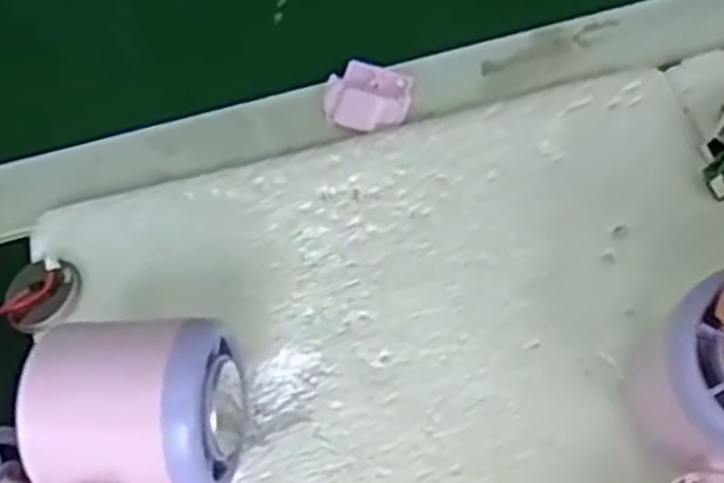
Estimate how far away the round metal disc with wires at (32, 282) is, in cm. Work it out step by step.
Edges: (4, 295), (78, 295)
Real size ≈ 2.8 cm
Size in pixels = 78 - 4 = 74 px
Focal length ≈ 890 px
Distance = focal length · real size / size in pixels = 890 · 2.8 / 74 = 33.7 cm
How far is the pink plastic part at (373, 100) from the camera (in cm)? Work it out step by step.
Edges: (323, 97), (411, 97)
Real size ≈ 3.9 cm
Size in pixels = 411 - 323 = 88 px
Distance = focal length · real size / size in pixels = 890 · 3.9 / 88 = 39.4 cm
